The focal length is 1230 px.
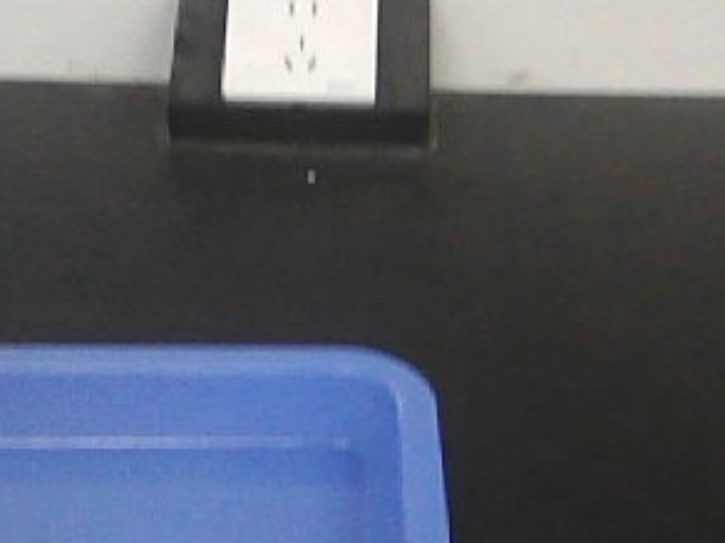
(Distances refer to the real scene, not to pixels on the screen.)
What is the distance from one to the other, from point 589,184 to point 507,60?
0.466ft

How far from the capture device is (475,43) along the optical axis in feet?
2.49

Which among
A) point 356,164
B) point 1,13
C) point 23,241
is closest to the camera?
point 23,241

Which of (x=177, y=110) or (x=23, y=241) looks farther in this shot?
(x=177, y=110)

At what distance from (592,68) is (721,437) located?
1.163 feet

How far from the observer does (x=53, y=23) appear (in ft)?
2.48

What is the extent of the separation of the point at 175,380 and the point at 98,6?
1.200 feet

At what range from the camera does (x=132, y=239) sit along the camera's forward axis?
600 mm

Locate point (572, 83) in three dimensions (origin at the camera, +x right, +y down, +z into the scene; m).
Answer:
(0.130, -0.117, 0.767)

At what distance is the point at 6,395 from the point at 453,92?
0.39 meters

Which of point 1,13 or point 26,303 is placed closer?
point 26,303

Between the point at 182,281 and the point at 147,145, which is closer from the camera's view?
the point at 182,281

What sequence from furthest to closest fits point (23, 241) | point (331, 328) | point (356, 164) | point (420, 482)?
point (356, 164)
point (23, 241)
point (331, 328)
point (420, 482)

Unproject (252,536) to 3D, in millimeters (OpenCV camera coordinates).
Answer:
(-38, 91, 419)

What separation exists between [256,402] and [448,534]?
89 mm

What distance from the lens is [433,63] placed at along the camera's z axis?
30.17 inches

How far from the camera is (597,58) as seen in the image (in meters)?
0.76

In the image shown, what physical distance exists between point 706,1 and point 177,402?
1.463 feet

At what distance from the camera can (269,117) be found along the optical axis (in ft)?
2.26

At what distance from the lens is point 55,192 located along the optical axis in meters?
0.64

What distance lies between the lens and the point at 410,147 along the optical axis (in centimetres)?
69.1

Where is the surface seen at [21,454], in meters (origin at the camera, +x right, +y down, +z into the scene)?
(-0.125, 0.068, 0.456)

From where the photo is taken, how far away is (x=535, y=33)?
75.3 centimetres
